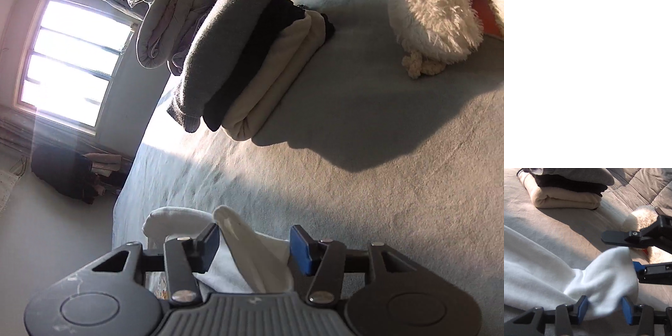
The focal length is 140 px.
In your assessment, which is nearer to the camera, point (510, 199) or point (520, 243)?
point (520, 243)

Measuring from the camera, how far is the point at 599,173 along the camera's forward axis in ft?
0.910

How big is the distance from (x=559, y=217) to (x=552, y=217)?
17 mm

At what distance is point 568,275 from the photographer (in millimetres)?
169

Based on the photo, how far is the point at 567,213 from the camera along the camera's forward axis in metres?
0.299

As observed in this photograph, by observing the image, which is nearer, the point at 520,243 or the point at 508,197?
the point at 520,243

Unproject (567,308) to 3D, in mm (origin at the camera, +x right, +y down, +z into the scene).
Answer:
(-16, 41, 94)

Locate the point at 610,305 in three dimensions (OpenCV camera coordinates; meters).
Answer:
(0.023, 0.056, 0.133)

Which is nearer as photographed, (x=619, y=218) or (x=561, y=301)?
(x=561, y=301)

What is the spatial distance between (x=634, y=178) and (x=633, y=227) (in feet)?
1.131

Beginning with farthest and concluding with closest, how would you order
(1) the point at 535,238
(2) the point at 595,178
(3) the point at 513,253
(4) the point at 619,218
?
(4) the point at 619,218 > (2) the point at 595,178 > (1) the point at 535,238 > (3) the point at 513,253

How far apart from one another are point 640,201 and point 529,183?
443 mm

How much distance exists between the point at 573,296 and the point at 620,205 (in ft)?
1.449

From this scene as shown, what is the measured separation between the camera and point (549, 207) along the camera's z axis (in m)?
0.277

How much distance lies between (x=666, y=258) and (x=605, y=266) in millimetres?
269

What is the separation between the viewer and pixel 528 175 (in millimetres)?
262

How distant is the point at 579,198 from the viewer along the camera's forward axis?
0.304 metres

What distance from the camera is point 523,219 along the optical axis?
0.218m

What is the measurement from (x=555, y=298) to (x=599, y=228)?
0.739 ft

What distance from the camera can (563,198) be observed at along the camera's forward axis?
0.929ft

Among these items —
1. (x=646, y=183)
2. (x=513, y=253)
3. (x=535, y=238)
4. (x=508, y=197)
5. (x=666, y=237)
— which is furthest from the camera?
(x=646, y=183)

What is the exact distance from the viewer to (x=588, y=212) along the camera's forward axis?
1.154ft

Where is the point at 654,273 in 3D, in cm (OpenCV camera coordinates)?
(9.5, 3.0, 17.9)
